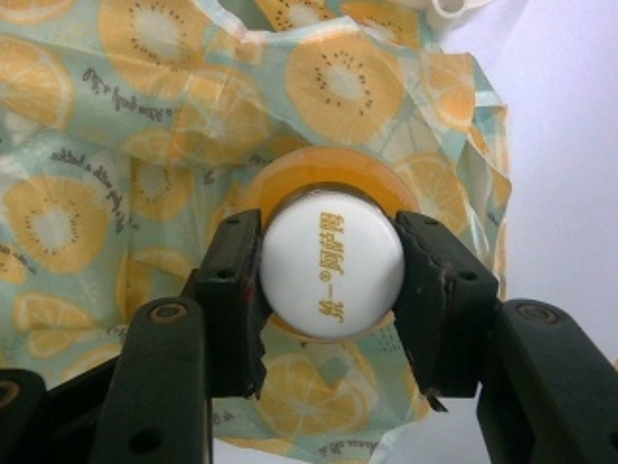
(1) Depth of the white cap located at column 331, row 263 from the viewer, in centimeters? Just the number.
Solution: 9.2
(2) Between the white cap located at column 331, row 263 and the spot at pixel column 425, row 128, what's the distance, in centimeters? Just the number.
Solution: 10.6
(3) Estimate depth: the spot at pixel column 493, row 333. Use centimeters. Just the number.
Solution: 7.4
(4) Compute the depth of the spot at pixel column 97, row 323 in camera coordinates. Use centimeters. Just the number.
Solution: 20.8
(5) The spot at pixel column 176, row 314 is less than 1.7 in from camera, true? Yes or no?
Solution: no
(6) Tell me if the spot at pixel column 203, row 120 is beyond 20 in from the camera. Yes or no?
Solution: no
